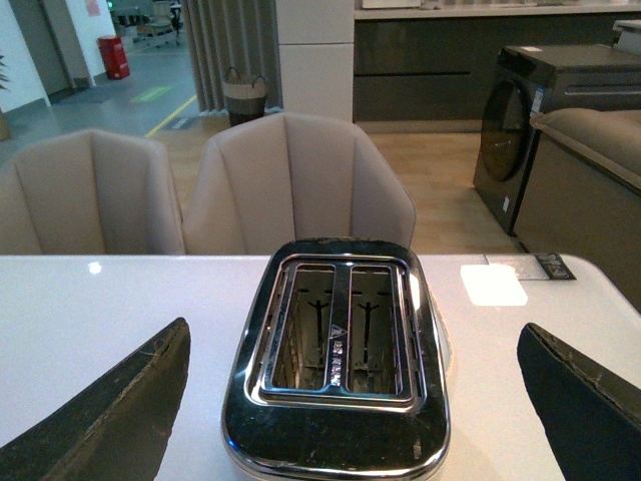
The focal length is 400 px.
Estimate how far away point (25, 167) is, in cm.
83.6
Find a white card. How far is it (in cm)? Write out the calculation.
Position in the image: (493, 286)
Endpoints: (464, 285), (521, 285)
Size in pixels = 521 - 464 = 57 px
Real size ~ 9.5 cm
Distance from the camera = focal length * real size / size in pixels = 400 * 9.5 / 57 = 66.7 cm
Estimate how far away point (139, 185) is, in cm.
82.0
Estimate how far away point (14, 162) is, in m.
0.83
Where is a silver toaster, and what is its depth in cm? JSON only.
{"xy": [336, 445], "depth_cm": 23.6}
